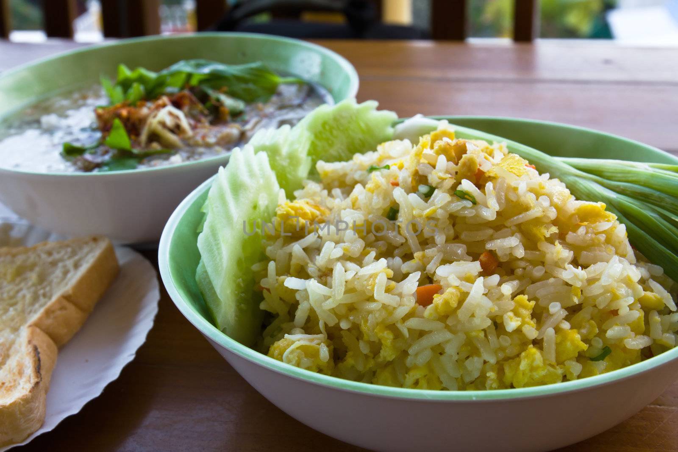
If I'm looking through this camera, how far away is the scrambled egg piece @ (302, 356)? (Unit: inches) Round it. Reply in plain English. Its depth is about 12in.
